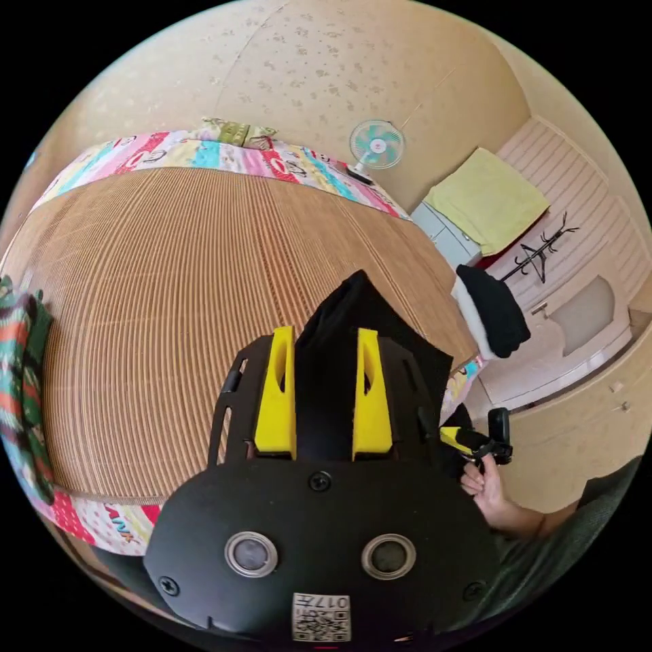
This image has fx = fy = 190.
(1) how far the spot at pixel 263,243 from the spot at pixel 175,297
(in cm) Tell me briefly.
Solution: Roughly 25.6 centimeters in a straight line.
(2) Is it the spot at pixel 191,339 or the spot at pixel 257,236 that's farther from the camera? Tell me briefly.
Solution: The spot at pixel 257,236 lies farther out.
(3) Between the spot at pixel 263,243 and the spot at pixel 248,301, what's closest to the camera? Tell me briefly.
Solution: The spot at pixel 248,301.
